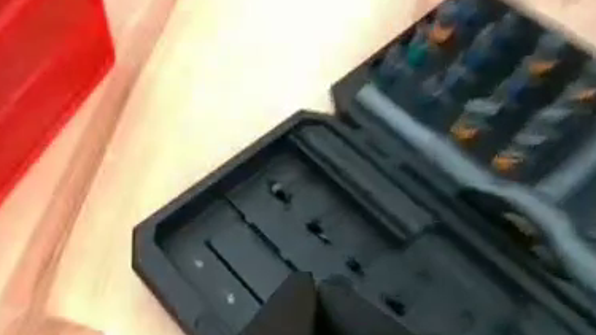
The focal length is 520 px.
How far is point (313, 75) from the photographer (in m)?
0.226

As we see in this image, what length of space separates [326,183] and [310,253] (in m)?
0.028

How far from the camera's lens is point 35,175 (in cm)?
19.8

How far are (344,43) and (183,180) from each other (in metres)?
0.095

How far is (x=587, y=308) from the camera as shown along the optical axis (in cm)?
15.9

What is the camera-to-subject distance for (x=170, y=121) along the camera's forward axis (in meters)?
0.213

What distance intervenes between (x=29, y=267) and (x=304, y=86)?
131 millimetres

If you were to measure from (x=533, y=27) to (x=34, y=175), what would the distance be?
20.7cm

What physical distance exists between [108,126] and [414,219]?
0.128 metres

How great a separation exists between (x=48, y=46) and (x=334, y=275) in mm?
134

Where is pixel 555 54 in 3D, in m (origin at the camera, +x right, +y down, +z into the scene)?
(0.096, -0.042, 0.208)

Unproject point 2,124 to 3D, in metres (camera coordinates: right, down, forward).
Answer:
(-0.108, -0.016, 0.180)

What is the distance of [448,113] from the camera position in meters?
0.200

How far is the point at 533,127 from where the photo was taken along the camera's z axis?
192mm

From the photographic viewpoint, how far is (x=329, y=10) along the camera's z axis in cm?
24.6

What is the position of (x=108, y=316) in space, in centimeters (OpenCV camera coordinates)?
(-6.6, 5.2, 17.0)

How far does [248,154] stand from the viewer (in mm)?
186

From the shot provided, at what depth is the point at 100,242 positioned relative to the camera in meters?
0.184

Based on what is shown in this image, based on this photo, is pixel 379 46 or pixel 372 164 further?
pixel 379 46

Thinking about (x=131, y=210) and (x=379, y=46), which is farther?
(x=379, y=46)

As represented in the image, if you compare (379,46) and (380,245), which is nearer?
(380,245)
